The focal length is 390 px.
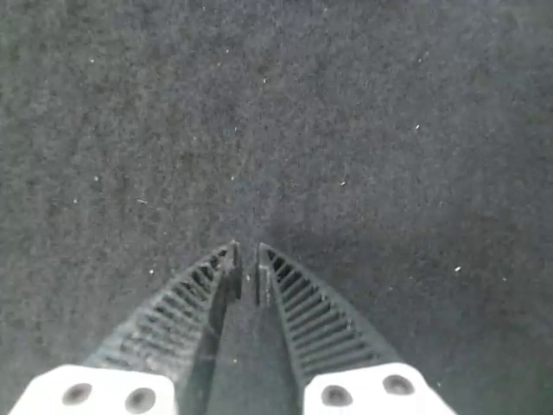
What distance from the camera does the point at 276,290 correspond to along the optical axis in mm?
105

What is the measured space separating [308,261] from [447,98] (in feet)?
0.232

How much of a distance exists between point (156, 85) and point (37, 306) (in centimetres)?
8.6

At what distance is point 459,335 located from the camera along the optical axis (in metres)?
0.126

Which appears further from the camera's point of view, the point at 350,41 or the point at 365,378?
the point at 350,41

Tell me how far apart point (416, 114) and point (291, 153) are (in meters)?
0.043

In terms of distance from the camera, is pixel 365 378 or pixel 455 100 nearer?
pixel 365 378

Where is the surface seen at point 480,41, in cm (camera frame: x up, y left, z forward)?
(5.3, -6.9, 13.0)

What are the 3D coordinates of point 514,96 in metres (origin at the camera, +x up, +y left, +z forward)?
(0.034, -0.079, 0.129)

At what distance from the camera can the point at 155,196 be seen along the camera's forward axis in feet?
0.437

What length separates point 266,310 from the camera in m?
0.126

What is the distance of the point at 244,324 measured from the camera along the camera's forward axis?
0.414 feet

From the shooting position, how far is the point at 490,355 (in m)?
0.125

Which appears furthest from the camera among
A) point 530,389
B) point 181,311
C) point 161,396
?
point 530,389

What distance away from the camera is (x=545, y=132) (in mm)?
128

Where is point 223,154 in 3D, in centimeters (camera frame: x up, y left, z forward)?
(1.6, 1.6, 13.2)

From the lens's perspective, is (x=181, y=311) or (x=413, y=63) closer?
(x=181, y=311)

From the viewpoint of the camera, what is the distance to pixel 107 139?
13.6cm

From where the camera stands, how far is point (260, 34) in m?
0.134

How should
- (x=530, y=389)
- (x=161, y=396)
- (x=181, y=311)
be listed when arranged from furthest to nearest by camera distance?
(x=530, y=389) → (x=181, y=311) → (x=161, y=396)

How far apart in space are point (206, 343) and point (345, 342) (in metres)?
0.032

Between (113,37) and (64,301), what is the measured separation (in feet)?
0.303

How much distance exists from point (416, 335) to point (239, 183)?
7.6 centimetres
